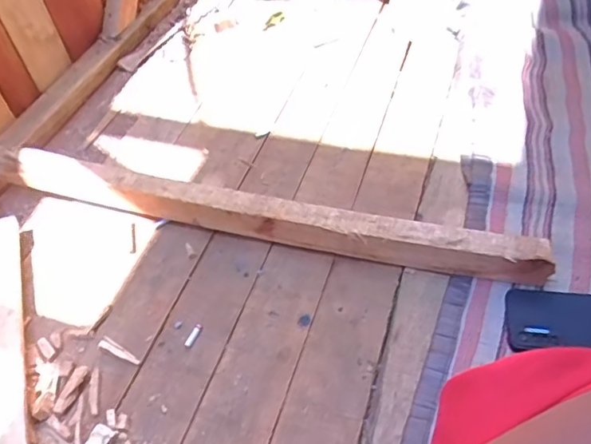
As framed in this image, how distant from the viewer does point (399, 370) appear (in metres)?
0.59

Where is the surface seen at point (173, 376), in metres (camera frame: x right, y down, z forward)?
(-0.138, 0.174, 0.614)

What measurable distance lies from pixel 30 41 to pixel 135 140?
0.24 metres

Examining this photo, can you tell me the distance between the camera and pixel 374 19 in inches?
42.31

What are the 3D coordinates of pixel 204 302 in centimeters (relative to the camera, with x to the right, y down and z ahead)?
(-11.4, 10.1, 68.1)

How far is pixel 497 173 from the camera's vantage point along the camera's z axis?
73.7cm

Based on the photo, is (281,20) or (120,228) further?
(281,20)

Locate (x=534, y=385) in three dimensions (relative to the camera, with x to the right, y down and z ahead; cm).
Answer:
(17.6, 12.0, 39.6)

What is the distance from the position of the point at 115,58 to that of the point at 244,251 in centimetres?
54.6

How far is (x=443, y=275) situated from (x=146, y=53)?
73.8cm

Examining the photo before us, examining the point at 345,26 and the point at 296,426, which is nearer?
the point at 296,426

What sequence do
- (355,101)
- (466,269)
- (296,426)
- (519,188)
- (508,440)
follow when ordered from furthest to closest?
(355,101) → (519,188) → (466,269) → (296,426) → (508,440)

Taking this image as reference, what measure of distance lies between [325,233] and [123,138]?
0.42 meters

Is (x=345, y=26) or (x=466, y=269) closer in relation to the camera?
(x=466, y=269)

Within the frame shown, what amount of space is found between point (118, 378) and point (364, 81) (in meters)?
0.76

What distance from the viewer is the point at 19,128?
2.926 ft

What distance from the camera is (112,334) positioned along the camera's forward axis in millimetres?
653

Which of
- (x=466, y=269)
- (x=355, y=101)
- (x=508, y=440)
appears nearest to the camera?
(x=508, y=440)

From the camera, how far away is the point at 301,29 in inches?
40.83

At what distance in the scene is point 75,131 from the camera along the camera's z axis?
36.70 inches

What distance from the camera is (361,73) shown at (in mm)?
1101

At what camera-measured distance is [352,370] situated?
595 mm

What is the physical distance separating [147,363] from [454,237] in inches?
15.10
